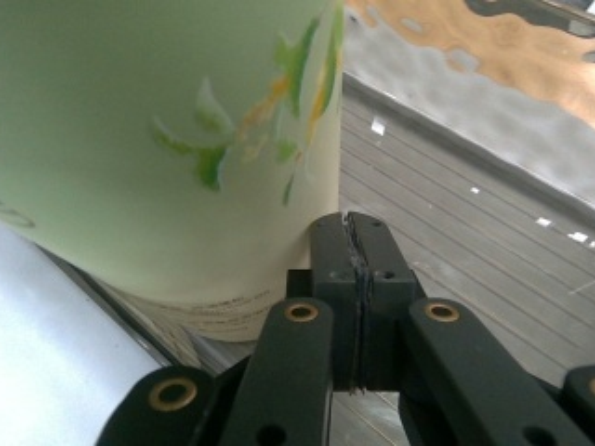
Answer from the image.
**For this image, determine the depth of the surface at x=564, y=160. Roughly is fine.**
Approximately 16 centimetres.

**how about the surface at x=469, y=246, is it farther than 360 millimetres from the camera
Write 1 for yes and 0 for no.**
0

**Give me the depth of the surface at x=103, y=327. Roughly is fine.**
About 17 centimetres.

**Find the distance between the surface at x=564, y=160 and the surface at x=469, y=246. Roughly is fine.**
Approximately 5 centimetres.

